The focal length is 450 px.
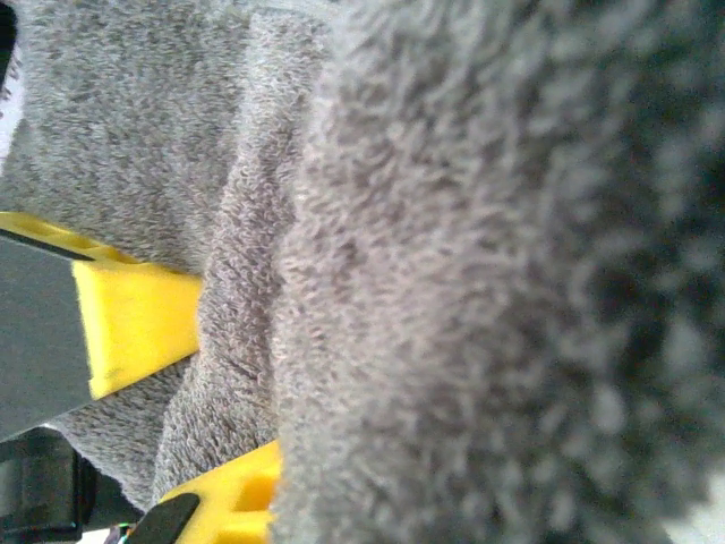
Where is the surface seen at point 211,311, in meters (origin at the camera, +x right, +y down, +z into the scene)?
(-0.035, 0.008, 0.103)

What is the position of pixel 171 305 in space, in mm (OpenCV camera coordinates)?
(-50, 8, 117)

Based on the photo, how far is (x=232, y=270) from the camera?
10.0 centimetres

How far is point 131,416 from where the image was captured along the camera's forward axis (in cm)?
12.7

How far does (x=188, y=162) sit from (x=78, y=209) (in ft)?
0.127

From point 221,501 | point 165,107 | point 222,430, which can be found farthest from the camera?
point 165,107

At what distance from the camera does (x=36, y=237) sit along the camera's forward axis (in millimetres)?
112

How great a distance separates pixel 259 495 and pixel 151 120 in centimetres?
10.6

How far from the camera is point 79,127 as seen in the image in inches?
5.07

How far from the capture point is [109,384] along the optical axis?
0.363 ft

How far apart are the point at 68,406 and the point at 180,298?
3.8cm

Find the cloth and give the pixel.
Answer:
(487, 283)

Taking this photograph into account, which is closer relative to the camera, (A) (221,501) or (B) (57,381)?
(A) (221,501)

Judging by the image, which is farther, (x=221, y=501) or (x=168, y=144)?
(x=168, y=144)

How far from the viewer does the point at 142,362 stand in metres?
0.114

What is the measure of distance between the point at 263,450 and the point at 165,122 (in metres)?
0.095

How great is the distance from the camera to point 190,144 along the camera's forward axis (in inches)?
4.74

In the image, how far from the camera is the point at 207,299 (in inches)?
4.13
